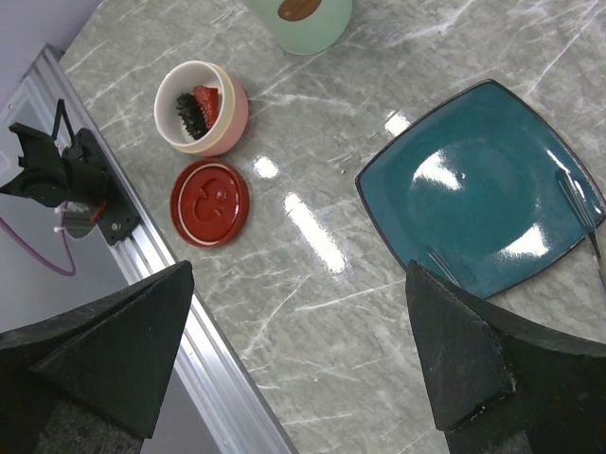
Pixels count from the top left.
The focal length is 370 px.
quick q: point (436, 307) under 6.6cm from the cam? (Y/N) N
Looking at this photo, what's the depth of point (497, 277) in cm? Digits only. 35.0
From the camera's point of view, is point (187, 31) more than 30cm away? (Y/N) Y
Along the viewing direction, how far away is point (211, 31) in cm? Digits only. 52.1
